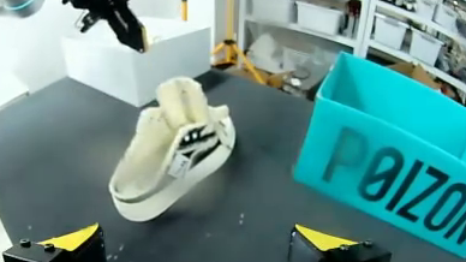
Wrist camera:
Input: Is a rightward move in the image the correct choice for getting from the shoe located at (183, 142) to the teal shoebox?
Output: yes
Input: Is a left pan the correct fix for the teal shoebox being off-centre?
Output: no
